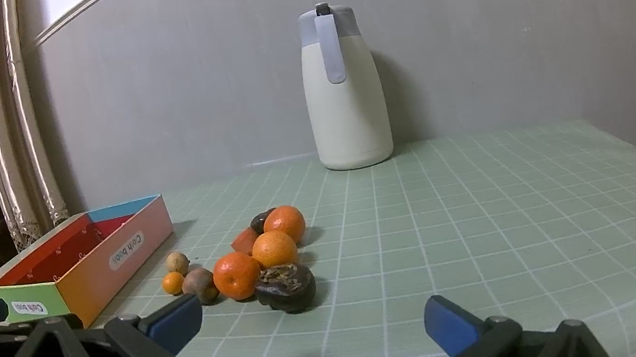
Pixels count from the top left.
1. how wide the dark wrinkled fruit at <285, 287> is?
0.043 meters
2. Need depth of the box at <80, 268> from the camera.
0.285 meters
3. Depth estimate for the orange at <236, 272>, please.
0.270 meters
